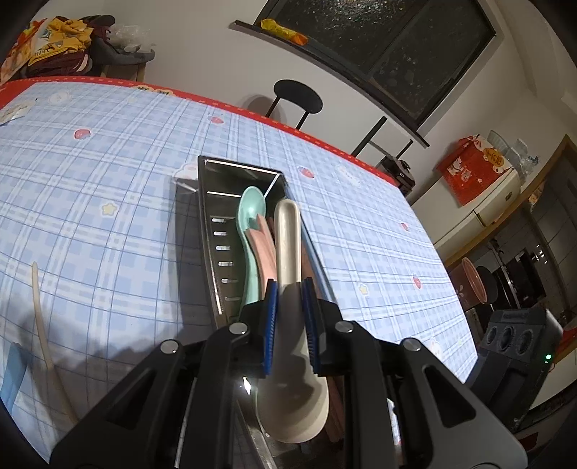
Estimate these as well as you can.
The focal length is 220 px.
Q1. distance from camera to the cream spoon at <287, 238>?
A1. Roughly 13.9 cm.

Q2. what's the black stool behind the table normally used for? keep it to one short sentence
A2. it's normally used for sitting on.

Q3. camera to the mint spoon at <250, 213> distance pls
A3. Roughly 21.7 cm.

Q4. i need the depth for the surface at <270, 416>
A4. Roughly 7.8 cm.

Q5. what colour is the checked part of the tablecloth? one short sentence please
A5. it's white and light blue.

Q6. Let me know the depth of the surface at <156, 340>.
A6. Roughly 11.9 cm.

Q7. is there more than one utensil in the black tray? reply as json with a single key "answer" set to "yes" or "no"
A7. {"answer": "yes"}

